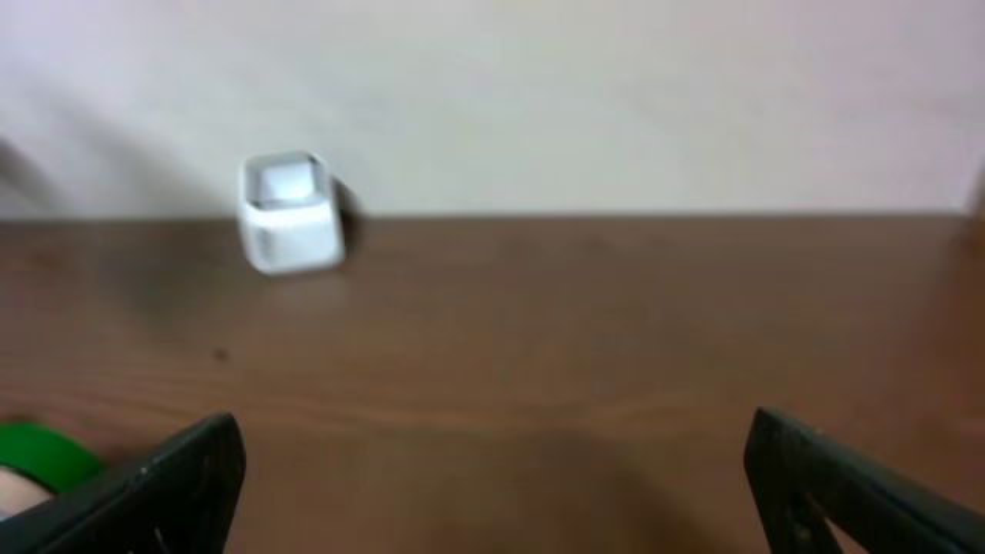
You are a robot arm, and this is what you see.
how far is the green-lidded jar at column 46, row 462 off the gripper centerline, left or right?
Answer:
I'd say 21.1 cm left.
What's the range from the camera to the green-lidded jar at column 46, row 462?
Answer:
23.6 cm, roughly.
